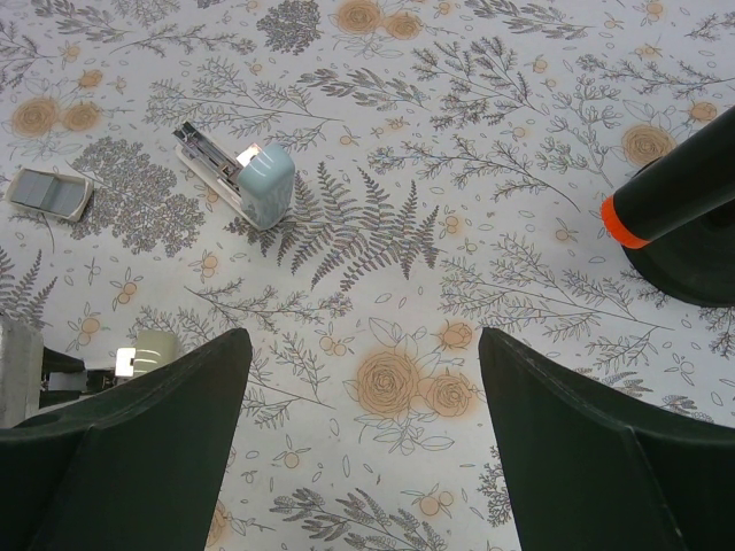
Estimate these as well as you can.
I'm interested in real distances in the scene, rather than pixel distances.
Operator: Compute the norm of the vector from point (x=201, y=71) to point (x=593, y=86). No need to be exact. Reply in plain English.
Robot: It's about 324 mm.
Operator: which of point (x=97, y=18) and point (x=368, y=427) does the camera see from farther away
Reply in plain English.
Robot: I'd go with point (x=97, y=18).
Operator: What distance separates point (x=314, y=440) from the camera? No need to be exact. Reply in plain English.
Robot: That's 286 mm.
